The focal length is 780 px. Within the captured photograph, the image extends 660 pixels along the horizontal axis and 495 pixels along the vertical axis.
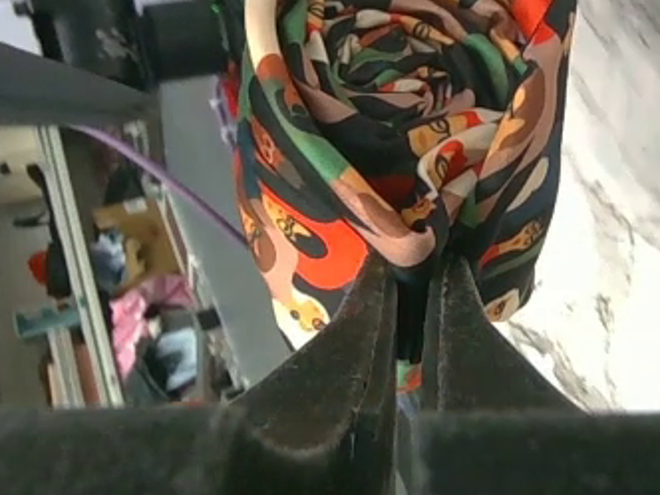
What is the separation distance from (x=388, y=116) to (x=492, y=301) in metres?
0.041

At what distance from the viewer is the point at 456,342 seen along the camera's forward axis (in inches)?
3.86

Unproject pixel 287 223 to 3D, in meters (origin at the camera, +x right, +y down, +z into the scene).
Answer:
(-0.008, -0.005, 0.160)

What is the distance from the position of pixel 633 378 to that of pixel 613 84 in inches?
4.03

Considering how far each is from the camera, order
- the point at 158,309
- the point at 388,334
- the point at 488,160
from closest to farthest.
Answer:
the point at 388,334 → the point at 488,160 → the point at 158,309

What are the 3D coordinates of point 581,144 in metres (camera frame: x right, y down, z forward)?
(0.085, -0.035, 0.254)

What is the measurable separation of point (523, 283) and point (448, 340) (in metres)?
0.064

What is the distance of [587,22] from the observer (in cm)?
23.4

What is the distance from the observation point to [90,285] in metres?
2.450

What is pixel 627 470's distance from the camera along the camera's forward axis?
0.032 metres

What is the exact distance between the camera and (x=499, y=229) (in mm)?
140

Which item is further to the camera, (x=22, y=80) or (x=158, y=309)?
(x=158, y=309)

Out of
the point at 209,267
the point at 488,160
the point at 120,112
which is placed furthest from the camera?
the point at 209,267

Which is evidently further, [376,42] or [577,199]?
[577,199]

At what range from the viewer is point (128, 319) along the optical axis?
236.8cm

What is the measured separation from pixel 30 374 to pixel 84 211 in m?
0.542

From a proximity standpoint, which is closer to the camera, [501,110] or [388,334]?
[388,334]

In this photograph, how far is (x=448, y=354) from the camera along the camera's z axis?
95 millimetres

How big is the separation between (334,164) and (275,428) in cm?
6.6

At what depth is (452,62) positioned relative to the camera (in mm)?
152

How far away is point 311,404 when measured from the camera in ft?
0.271

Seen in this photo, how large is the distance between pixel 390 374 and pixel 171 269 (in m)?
2.426

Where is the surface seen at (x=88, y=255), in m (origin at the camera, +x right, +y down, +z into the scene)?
(-0.723, 0.017, 2.527)
